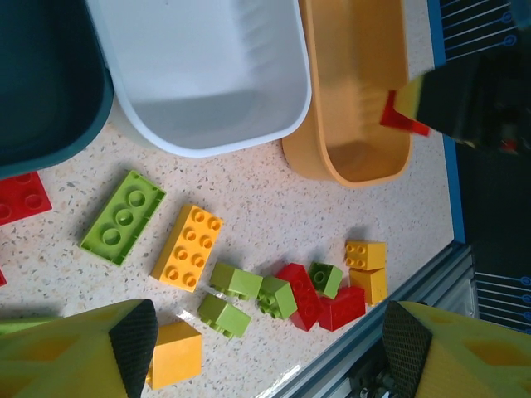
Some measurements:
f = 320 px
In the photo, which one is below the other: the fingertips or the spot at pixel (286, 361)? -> the spot at pixel (286, 361)
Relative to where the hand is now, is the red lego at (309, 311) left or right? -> right
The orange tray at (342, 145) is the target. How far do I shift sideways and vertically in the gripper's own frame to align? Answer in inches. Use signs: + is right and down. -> [3.4, 1.9]
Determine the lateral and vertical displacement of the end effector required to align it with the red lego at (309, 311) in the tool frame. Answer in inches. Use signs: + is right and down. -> [1.6, 7.2]
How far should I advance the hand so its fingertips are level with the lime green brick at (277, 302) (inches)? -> 6.0
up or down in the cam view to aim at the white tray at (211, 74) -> up
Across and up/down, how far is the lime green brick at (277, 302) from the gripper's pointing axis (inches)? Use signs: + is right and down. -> [0.3, 5.8]
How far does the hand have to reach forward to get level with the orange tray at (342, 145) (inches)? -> 12.4
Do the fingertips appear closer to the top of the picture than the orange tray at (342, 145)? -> no
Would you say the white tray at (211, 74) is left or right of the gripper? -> left
